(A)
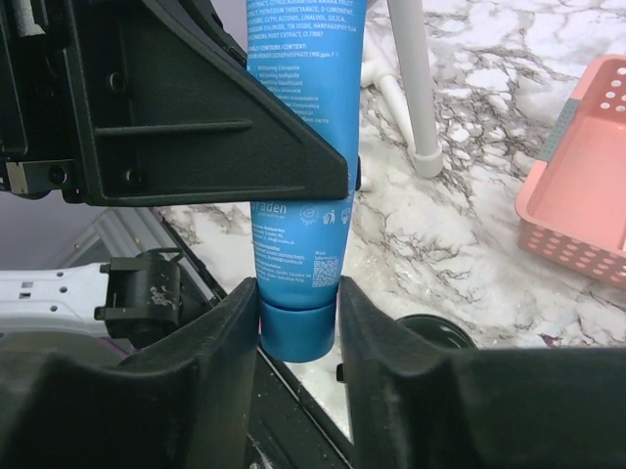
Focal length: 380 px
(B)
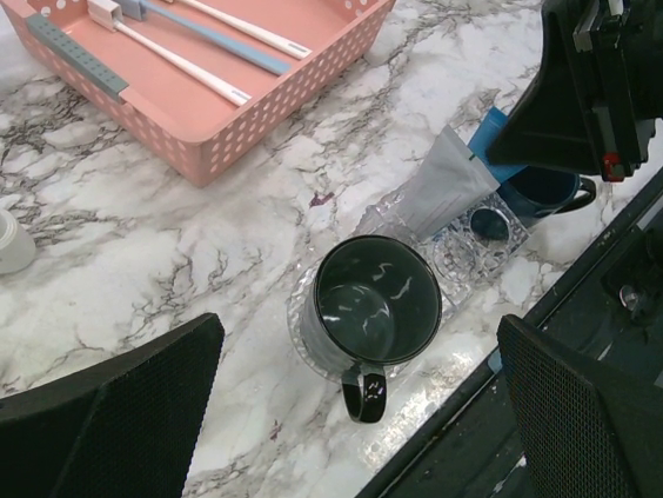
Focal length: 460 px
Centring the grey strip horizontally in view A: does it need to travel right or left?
left
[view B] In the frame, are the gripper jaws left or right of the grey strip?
right
